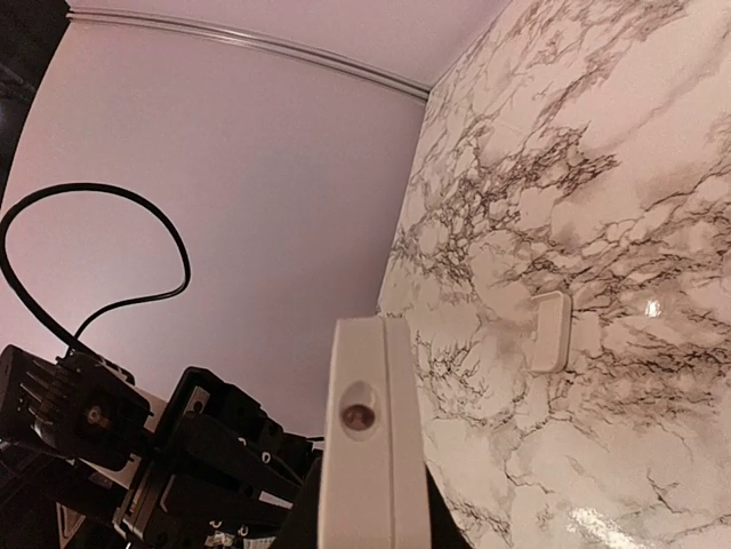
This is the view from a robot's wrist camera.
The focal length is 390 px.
[INFO] depth at the spot at pixel x=448, y=62: 70.5 cm
[INFO] estimated depth of the spot at pixel x=267, y=58: 79.7 cm
[INFO] nearest pick (the spot at pixel x=296, y=40, the spot at pixel x=595, y=339): The spot at pixel x=595, y=339
[INFO] camera range to the spot at pixel x=660, y=240: 17.4 cm
[INFO] the spot at pixel x=296, y=40 distance from the spot at pixel x=601, y=295: 82.0 cm
[INFO] the spot at pixel x=601, y=295 distance to camera: 21.4 cm
